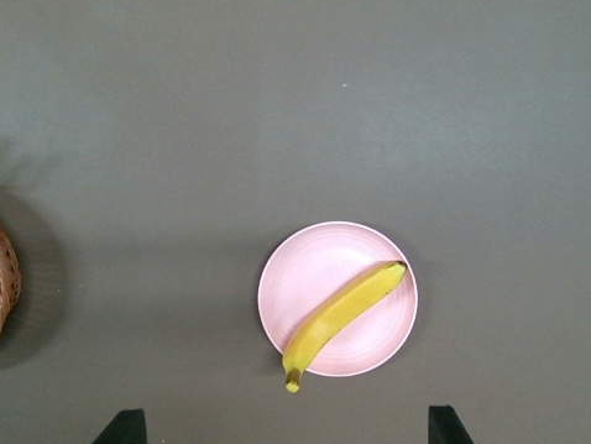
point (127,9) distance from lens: 59.7 cm
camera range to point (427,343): 60.2 cm
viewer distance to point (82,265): 63.2 cm
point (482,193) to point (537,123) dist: 10.5 cm
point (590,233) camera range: 57.1 cm
